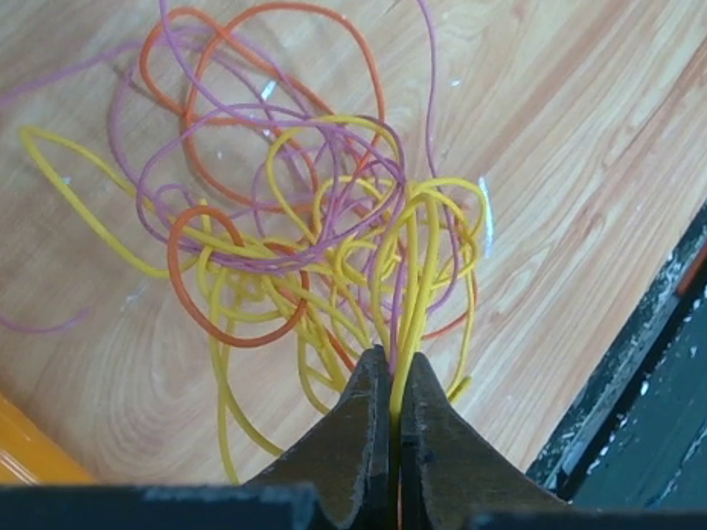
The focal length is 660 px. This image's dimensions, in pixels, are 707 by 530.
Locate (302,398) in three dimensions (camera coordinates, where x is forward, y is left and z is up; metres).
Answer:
(0.248, 0.019, -0.050)

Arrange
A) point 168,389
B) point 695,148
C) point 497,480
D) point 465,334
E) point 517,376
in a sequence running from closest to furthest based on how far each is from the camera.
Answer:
point 497,480 < point 168,389 < point 465,334 < point 517,376 < point 695,148

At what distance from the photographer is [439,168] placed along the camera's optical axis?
26.3cm

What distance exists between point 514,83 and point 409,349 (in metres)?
0.180

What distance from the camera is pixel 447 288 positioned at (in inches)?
10.45

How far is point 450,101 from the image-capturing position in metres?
0.261

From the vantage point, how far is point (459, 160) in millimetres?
267

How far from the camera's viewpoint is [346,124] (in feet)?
0.785

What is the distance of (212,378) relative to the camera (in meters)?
0.230

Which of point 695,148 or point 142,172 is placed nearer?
point 142,172

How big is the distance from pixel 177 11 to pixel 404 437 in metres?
0.164

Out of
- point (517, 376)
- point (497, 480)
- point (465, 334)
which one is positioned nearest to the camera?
point (497, 480)

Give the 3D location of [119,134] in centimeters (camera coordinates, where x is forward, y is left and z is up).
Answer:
(20.5, 7.0, 3.9)

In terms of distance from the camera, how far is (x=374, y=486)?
3.06 inches

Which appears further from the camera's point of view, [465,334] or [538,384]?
[538,384]

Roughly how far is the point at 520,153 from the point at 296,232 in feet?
0.358

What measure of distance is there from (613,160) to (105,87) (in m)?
0.227

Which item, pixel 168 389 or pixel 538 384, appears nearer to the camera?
pixel 168 389

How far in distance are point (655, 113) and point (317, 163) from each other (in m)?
0.189

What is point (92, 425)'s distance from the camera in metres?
0.212

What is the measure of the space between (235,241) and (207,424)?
64 mm

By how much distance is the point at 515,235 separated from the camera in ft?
0.942

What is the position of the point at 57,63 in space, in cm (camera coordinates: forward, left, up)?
(19.4, 8.4, 5.7)
